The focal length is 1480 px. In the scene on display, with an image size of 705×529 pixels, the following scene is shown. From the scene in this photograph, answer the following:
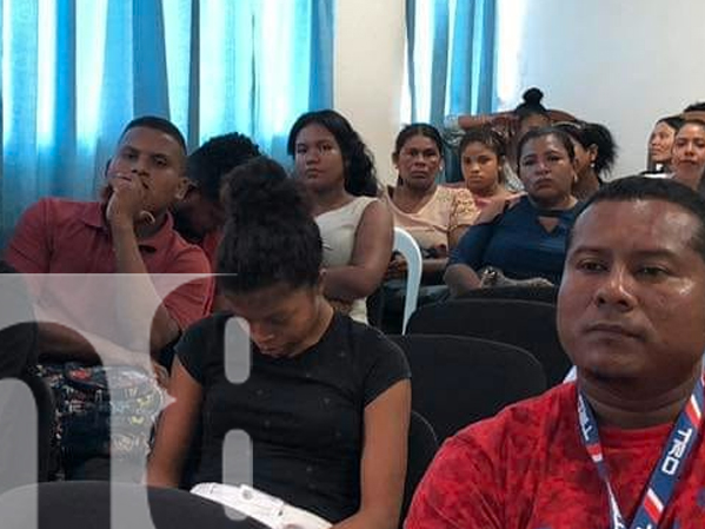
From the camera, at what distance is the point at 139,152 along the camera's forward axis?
4048 millimetres

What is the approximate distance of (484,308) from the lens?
3379 millimetres

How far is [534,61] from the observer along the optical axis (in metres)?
8.42

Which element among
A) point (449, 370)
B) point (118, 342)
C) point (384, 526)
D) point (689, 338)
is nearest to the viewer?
point (689, 338)

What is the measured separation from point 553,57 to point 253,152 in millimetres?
4104

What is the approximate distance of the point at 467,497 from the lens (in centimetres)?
167

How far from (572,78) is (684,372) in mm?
6810

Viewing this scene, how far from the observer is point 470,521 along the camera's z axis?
166 cm

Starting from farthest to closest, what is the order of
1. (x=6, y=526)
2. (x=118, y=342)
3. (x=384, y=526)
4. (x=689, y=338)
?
(x=118, y=342)
(x=384, y=526)
(x=6, y=526)
(x=689, y=338)

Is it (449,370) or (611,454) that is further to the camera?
(449,370)

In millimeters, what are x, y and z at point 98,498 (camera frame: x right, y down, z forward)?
(-342, 315, 1978)

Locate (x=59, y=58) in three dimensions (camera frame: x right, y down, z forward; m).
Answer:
(-0.85, -0.60, 4.21)

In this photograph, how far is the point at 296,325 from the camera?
8.49 feet

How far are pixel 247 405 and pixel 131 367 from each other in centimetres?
111

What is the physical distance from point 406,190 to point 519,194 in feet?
1.98

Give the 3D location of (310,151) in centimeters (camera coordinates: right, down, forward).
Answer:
(-14, -38, 492)

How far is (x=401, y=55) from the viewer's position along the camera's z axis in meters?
7.10

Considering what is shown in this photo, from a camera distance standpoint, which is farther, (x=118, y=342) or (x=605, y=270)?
(x=118, y=342)

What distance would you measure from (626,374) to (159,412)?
1689 millimetres

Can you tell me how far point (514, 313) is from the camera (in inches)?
132

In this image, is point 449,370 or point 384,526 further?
point 449,370

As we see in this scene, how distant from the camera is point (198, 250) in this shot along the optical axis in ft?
13.4

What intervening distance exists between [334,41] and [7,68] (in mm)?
2553
